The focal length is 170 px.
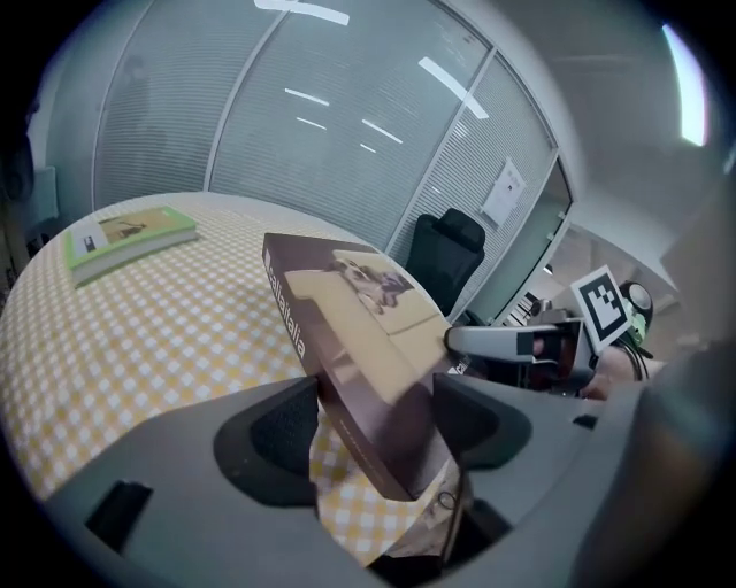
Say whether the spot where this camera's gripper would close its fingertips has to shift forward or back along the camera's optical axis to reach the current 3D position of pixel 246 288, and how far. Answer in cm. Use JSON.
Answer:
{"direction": "forward", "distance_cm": 10.7}

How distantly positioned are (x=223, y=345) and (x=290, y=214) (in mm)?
648

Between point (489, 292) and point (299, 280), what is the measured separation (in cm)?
248.7

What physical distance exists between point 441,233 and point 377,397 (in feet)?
3.467

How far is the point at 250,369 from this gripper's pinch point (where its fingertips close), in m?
0.129

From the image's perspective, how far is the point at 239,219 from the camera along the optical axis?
391 millimetres

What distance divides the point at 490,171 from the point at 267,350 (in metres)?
1.482

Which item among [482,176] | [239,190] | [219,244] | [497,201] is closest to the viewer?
[219,244]

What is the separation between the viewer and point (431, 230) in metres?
0.961

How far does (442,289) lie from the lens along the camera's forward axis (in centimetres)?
107.4

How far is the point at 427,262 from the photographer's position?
102.0 cm

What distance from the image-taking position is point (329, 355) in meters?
0.088

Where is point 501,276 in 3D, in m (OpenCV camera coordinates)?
(1.655, -0.221, 1.900)

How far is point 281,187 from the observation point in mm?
724

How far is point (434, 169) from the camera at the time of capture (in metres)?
0.841

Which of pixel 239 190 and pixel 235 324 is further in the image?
pixel 239 190

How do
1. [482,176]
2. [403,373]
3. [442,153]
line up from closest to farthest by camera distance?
[403,373], [442,153], [482,176]

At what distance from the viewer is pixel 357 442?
67 mm

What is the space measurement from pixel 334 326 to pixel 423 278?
101.6 centimetres

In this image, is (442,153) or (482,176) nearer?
(442,153)

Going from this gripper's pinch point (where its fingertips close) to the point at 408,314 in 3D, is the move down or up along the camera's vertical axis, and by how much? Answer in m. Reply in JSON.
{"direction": "up", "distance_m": 0.037}

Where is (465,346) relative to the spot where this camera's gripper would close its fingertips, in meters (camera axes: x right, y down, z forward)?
(0.077, -0.005, 0.034)

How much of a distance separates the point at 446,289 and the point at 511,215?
0.924 metres

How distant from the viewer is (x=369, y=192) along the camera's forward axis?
2.800 ft

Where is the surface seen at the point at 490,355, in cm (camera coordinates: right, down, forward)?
(10.2, 5.3, 12.7)

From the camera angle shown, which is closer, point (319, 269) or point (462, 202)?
point (319, 269)

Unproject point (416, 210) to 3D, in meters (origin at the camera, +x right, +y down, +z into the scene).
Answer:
(0.272, -0.502, 0.971)
